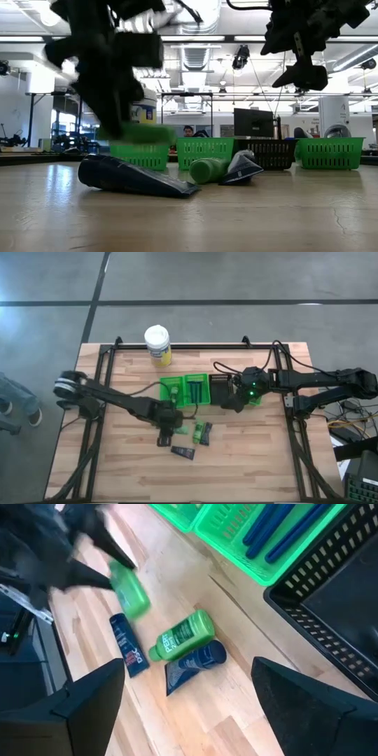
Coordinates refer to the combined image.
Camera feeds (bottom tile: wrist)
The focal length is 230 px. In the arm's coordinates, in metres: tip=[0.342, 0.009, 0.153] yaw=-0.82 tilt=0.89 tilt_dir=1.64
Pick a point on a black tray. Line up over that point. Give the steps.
Black tray: pixel (343, 626)
Going straight down, the gripper lands at: (295, 668)
Gap right in the image ≈ 0.041 m
Gap up in the image ≈ 0.037 m
Image right, in the arm's axes = (cos(yaw), sin(yaw)) = (cos(-0.82), sin(-0.82)) = (0.682, -0.731)
Image up, in the arm's axes = (-sin(yaw), cos(yaw)) = (0.731, 0.682)
Move = gap right · image right + gap up · image up = 0.041 · (0.682, -0.731) + 0.037 · (0.731, 0.682) = (0.055, -0.005) m
New position = tip + move = (0.342, 0.009) + (0.055, -0.005) = (0.397, 0.004) m
Length of the move = √(0.055² + (-0.005)²) = 0.055 m
Lined up before the move (within 0.02 m)? 0.055 ≥ 0.02, so no
